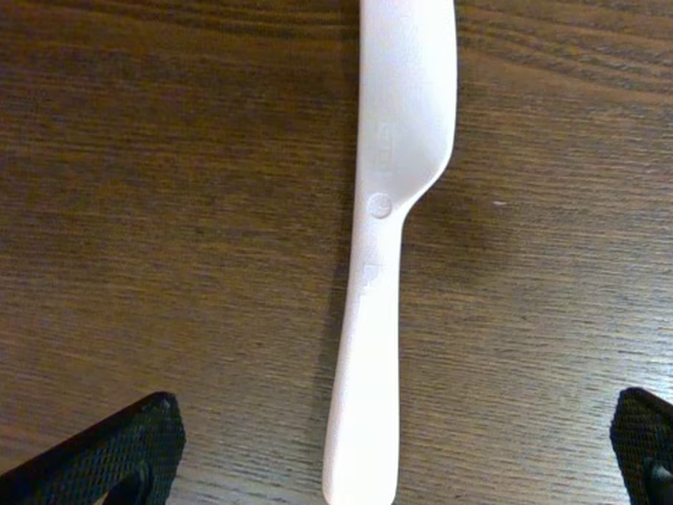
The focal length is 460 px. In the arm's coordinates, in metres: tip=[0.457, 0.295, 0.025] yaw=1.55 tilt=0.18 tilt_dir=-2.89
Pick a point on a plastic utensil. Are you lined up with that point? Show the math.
Plastic utensil: at (407, 62)
Spot straight below the gripper: (403, 349)
Gap right in the picture ~ 0.000 m
Gap up in the picture ~ 0.072 m
Picture right, in the arm's axes = (cos(yaw), sin(yaw)) = (cos(1.55), sin(1.55)) = (0.021, 1.000)
Picture up, in the arm's axes = (-sin(yaw), cos(yaw)) = (-1.000, 0.021)
Move = gap right * picture right + gap up * picture up = 0.000 * (0.021, 1.000) + 0.072 * (-1.000, 0.021) = (-0.072, 0.002) m
New position = tip + move = (0.457, 0.295) + (-0.072, 0.002) = (0.385, 0.297) m
Length of the move = sqrt((-0.072)**2 + 0.002**2) = 0.072 m
Lined up (within 0.02 m)? 0.072 >= 0.02, so no
